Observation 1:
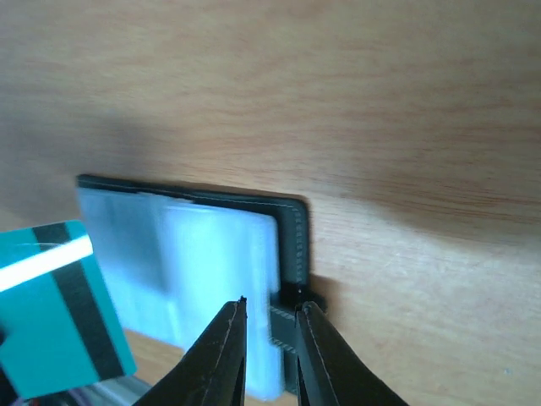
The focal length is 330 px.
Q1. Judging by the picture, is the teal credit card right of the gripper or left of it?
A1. left

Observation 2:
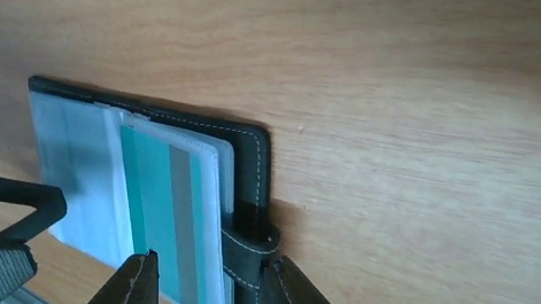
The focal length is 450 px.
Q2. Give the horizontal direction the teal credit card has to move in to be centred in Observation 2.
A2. right

